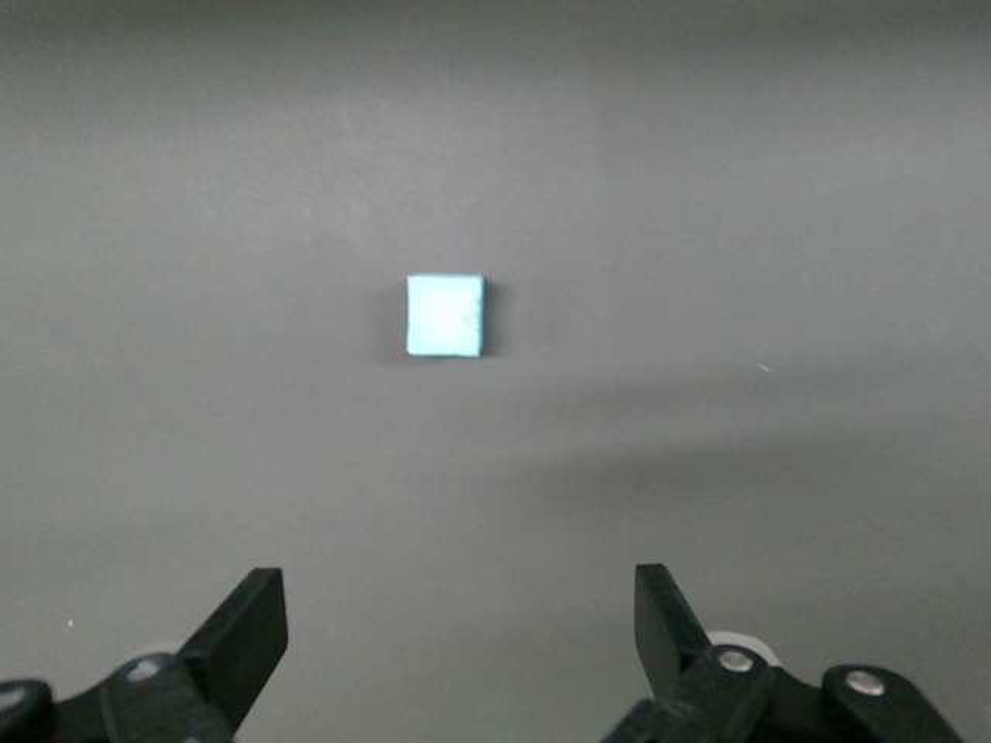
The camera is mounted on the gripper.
The light blue block - right of the hand or not?

No

Along the approach axis only, how far from the fingertips to the light blue block?

34.1 centimetres

Does the hand have to go higher or lower in its camera image to point at the light blue block?

Up

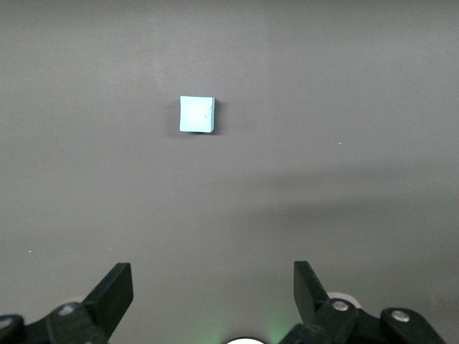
The light blue block - right of the hand or not?

No

Along the approach axis only, how far from the fingertips to the light blue block?

36.4 centimetres

Does the hand have to go higher or lower in its camera image to point at the light blue block?

Up

